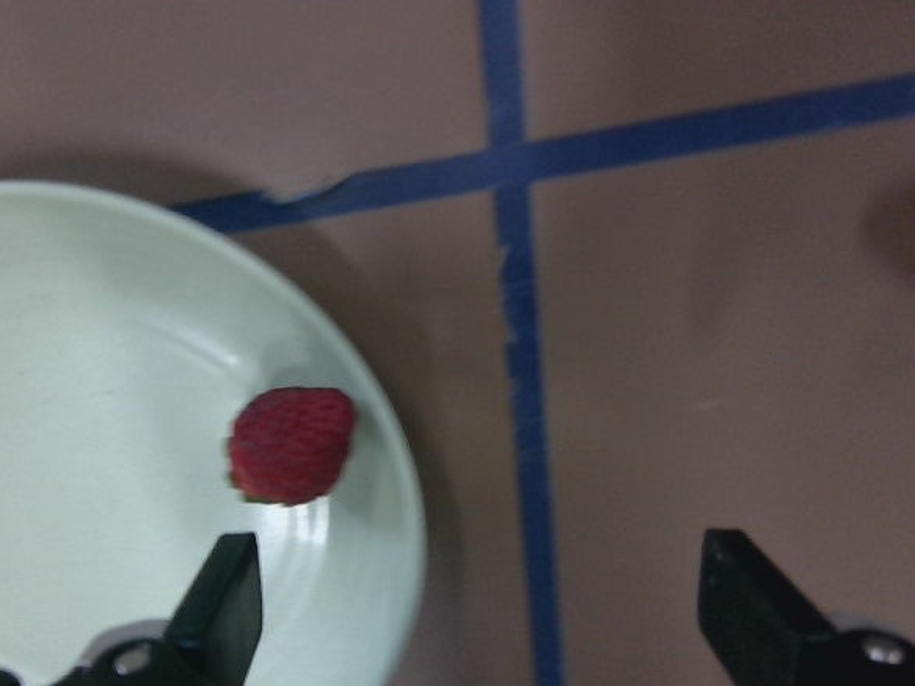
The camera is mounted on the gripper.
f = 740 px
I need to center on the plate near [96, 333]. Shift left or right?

left

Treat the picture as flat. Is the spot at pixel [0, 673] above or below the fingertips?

below

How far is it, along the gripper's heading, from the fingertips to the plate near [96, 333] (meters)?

0.05 m

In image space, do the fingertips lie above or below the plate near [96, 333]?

below

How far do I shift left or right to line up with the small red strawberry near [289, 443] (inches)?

2 in to the left

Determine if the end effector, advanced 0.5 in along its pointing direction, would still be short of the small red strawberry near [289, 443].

yes

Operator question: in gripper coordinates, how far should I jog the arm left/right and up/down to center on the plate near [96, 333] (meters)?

0.10 m to the left, 0.04 m up

